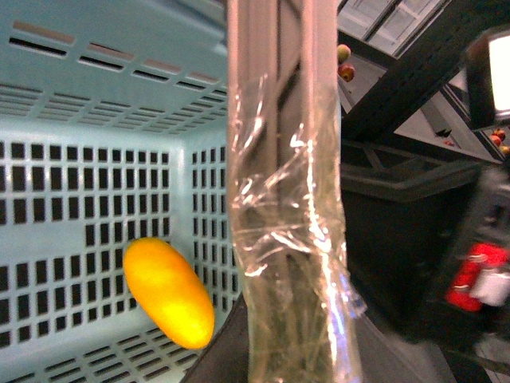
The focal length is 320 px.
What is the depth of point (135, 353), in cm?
29.3
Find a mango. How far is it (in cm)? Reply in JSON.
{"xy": [168, 293], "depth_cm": 27.8}
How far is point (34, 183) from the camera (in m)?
0.279
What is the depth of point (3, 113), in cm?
25.1
